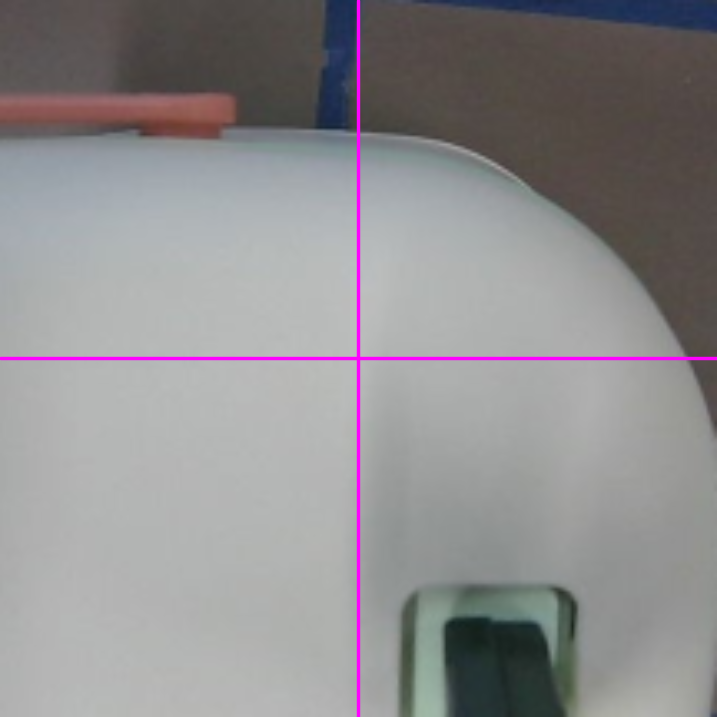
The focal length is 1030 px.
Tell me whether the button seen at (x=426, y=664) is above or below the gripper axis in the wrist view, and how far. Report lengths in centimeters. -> 0.6 cm up
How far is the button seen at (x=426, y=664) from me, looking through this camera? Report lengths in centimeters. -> about 15.3 cm
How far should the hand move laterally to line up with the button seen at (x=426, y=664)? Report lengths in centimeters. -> 1.0 cm to the left
